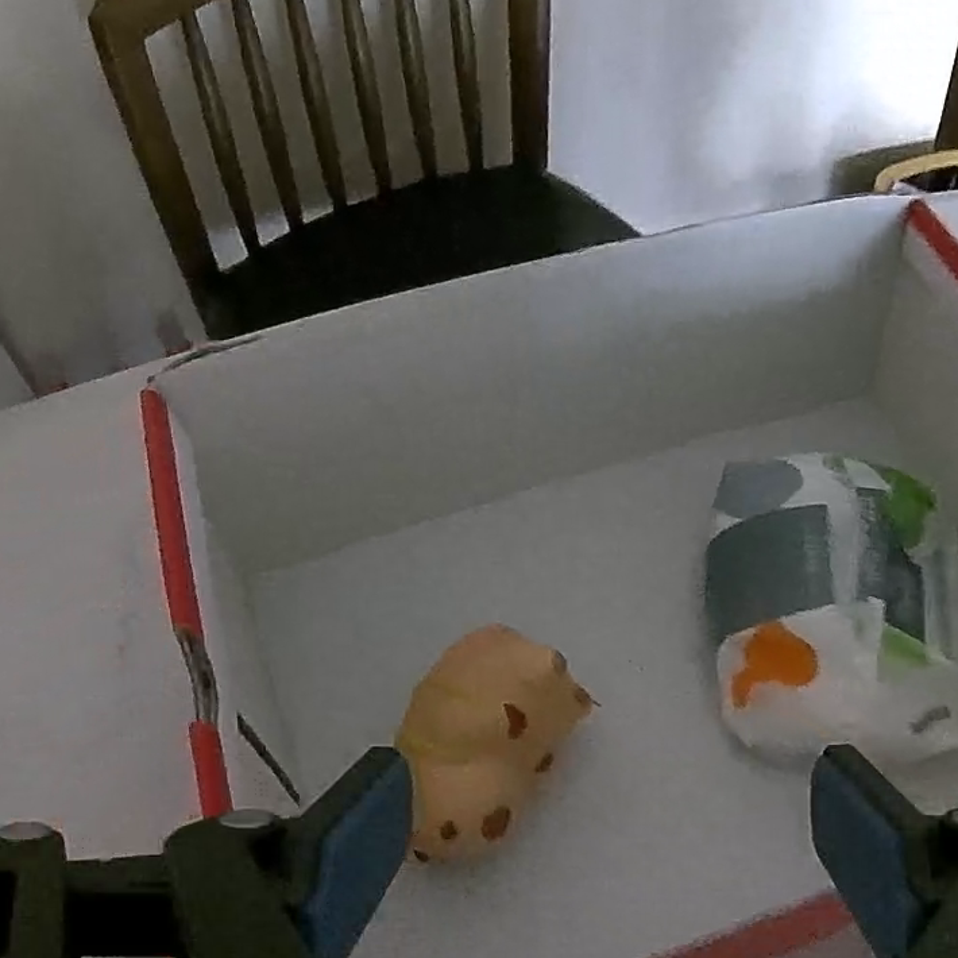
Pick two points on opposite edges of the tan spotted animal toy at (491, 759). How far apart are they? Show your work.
Actual span ≈ 4.7 cm
Edges: (407, 704), (537, 789)
Span in the image = √((537 - 407)² + (789 - 704)²) = 155 px
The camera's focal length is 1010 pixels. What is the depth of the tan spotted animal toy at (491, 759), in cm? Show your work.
Depth = focal length · actual span / span in the image = 1010 · 4.7 / 155 = 30.6 cm
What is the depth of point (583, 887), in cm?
31.1
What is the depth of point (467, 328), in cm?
32.3
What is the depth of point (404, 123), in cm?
100.9
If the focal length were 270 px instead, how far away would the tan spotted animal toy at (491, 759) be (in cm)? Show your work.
Depth = focal length · actual span / span in the image = 270 · 4.7 / 155 = 8.2 cm
